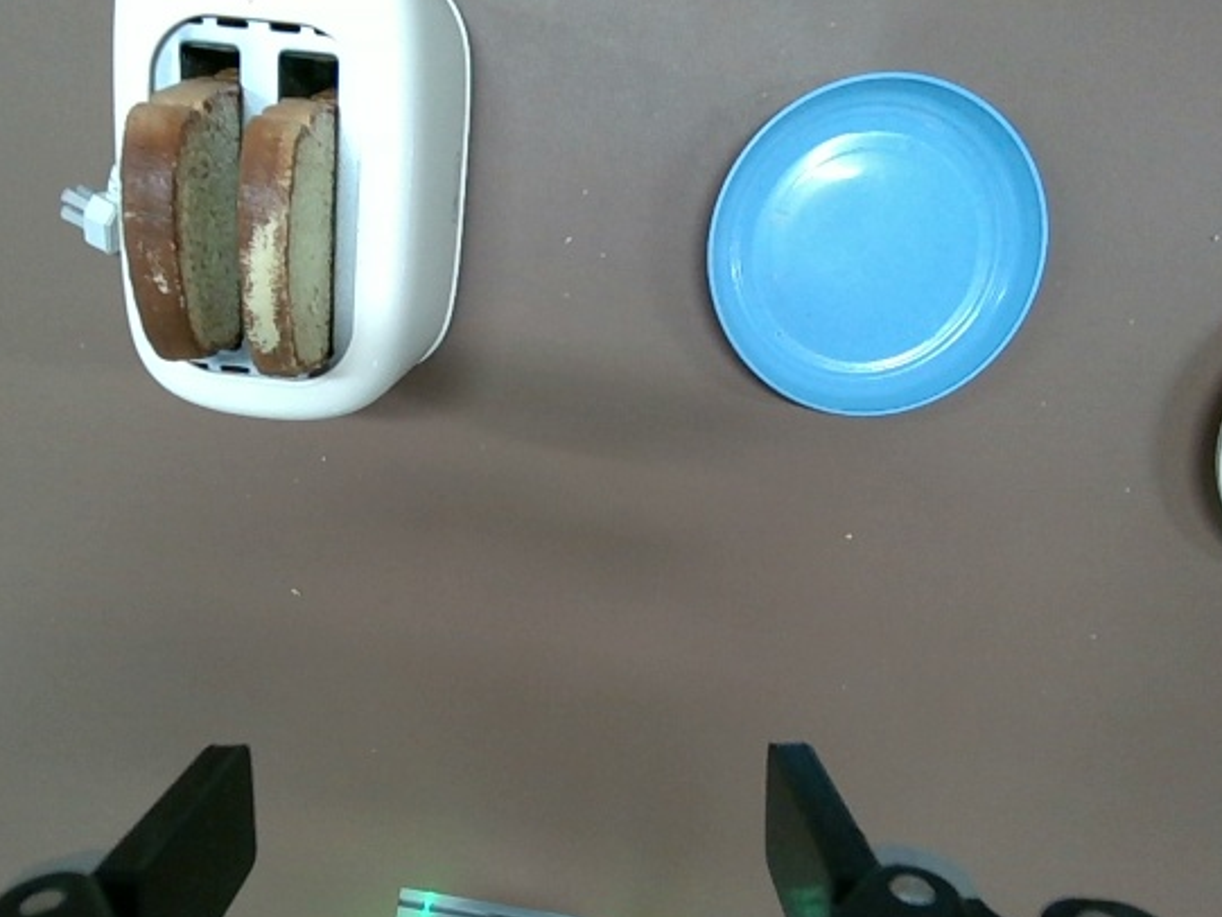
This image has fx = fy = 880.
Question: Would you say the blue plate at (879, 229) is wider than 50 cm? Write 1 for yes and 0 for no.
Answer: 0

